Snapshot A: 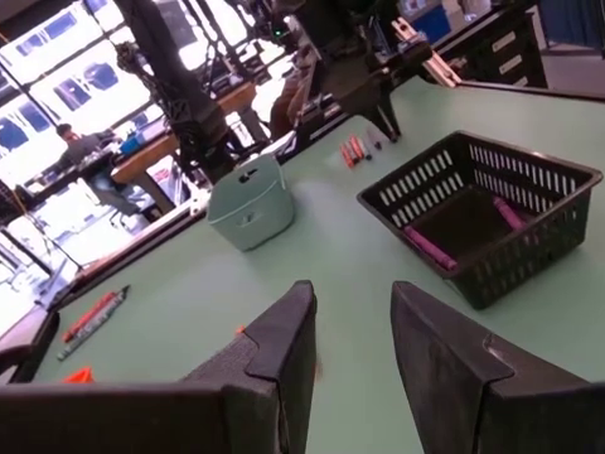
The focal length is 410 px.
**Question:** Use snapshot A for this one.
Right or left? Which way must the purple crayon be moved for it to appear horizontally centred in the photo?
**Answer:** left

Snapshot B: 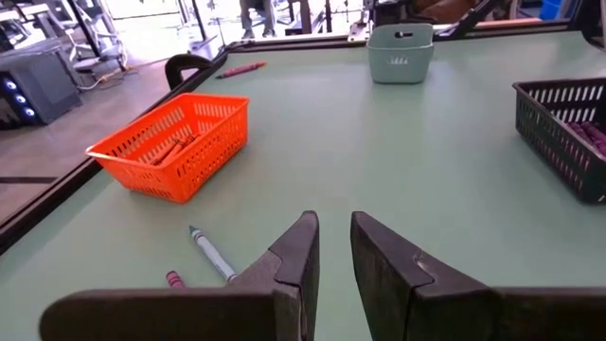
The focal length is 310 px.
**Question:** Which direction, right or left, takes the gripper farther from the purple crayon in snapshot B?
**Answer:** right

